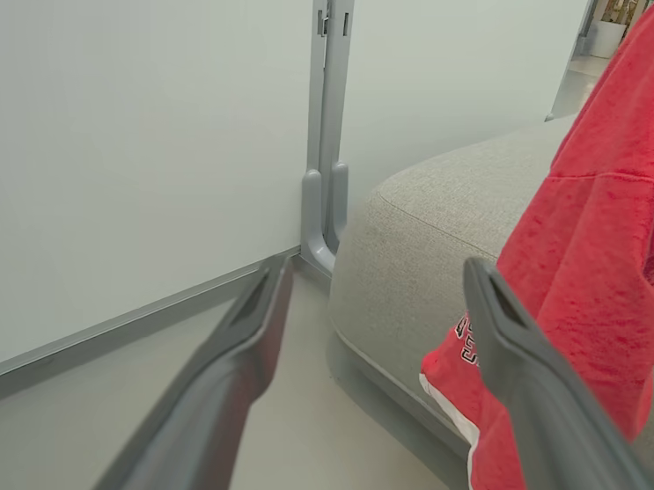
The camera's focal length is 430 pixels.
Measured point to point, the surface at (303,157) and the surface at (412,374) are 42.9 centimetres apart.
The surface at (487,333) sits 8.3 centimetres from the camera.
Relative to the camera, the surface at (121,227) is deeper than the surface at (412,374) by 9.5 centimetres.
